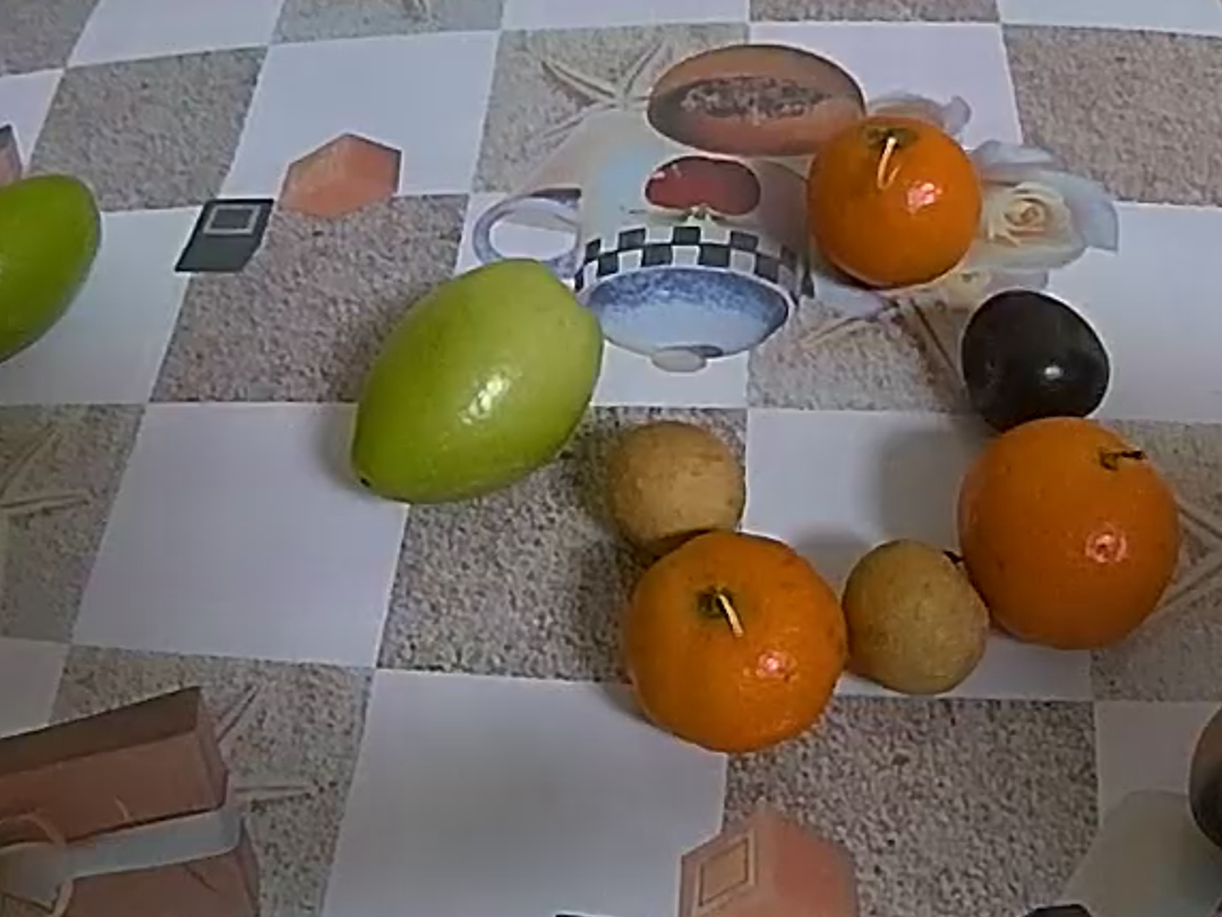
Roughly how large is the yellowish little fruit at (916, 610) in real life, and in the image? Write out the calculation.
Real span ≈ 2.5 cm
Endpoints: (916, 544), (916, 693)
Apparent span = 693 - 544 = 149 px
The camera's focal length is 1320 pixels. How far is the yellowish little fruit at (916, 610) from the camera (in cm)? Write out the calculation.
Depth = focal length · real span / apparent span = 1320 · 2.5 / 149 = 22.1 cm
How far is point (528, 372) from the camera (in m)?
0.240
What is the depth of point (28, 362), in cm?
31.4
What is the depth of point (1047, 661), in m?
0.219
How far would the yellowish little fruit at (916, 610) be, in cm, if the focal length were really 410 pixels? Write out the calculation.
Depth = focal length · real span / apparent span = 410 · 2.5 / 149 = 6.9 cm
